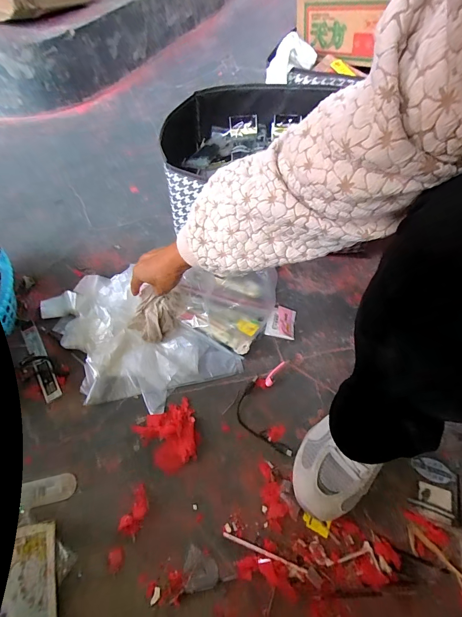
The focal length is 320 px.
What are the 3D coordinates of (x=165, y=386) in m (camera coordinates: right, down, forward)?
(-0.112, 0.134, 0.542)

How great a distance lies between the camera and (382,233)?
0.794 ft

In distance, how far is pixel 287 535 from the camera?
1.412 ft

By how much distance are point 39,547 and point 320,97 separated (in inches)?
38.73

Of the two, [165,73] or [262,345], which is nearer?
[262,345]

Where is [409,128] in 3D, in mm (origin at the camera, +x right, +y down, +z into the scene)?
(91, -91, 161)

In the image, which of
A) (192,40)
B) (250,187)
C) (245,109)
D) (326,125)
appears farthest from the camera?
(192,40)

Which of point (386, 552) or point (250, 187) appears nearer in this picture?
point (250, 187)

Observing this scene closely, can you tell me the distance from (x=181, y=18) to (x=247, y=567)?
1.647 meters

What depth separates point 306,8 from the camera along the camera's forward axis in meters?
0.788

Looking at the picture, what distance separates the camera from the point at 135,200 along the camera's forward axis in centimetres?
78.5

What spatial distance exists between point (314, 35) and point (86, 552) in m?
1.161

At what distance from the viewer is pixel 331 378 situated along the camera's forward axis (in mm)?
550

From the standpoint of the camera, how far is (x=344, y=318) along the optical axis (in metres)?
0.622

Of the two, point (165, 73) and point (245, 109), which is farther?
point (165, 73)

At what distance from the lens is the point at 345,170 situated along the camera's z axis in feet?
0.659

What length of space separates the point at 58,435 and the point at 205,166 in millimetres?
594

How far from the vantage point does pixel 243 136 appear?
778 mm

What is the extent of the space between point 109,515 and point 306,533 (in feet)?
0.918

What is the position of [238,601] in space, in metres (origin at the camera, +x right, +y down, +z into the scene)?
(0.010, 0.371, 0.401)

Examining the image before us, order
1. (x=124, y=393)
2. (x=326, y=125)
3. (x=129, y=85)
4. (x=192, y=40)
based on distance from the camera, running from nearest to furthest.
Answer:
(x=326, y=125) → (x=124, y=393) → (x=129, y=85) → (x=192, y=40)

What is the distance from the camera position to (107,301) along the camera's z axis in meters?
0.584

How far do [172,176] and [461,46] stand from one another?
1.699 ft
